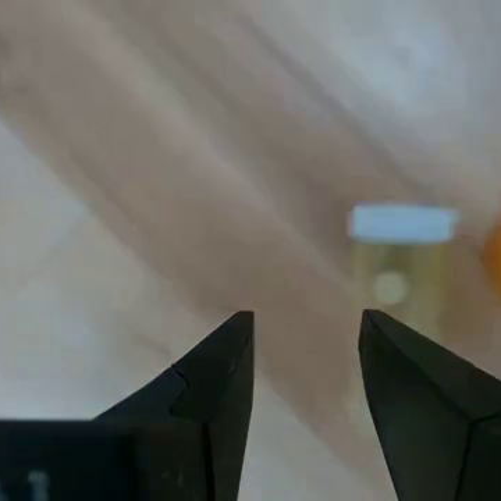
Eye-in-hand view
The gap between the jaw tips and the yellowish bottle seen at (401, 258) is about 4.0cm.
